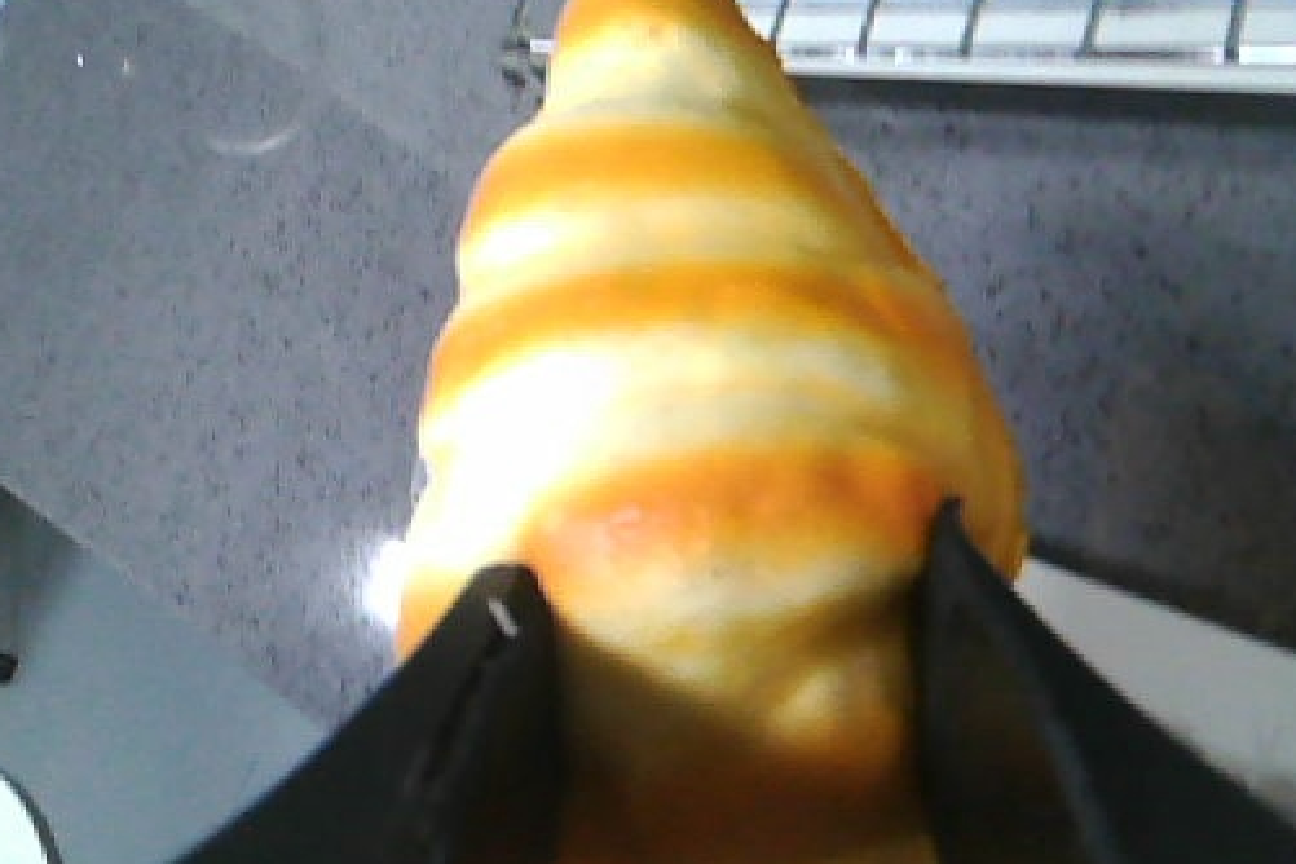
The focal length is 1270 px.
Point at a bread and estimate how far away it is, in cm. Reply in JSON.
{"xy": [710, 402], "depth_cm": 10.7}
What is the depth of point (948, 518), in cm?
11.2
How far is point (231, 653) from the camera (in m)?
0.423
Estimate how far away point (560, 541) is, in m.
0.104
